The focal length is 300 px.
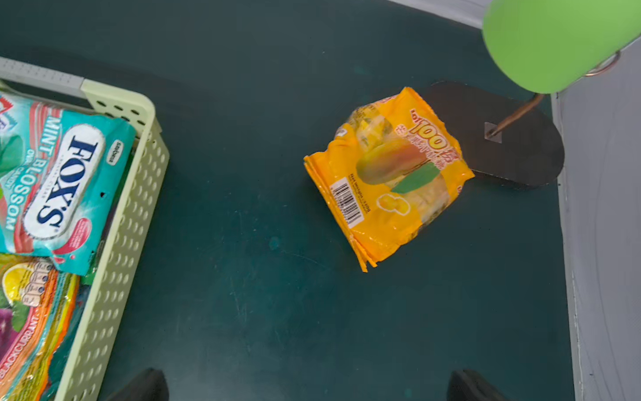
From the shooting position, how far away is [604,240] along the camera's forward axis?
44.5 centimetres

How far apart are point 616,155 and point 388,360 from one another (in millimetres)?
448

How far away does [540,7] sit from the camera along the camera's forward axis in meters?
0.211

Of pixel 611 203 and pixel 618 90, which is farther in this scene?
pixel 618 90

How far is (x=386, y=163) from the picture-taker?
0.347 m

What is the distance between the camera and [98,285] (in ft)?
0.690

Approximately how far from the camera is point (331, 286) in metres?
0.337

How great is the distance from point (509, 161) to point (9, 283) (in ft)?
1.842

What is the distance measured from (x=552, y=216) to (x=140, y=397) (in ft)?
1.726

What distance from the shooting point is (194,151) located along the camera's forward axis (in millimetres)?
346

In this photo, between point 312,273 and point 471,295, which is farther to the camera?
point 471,295

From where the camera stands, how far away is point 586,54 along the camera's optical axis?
0.698 ft

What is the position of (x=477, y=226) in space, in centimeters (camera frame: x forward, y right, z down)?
(40.8, 20.7, 3.4)

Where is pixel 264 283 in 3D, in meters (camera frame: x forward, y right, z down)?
(0.320, -0.062, 0.086)

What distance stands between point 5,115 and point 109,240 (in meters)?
0.146

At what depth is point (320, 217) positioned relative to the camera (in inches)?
14.12

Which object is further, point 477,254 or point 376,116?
point 477,254
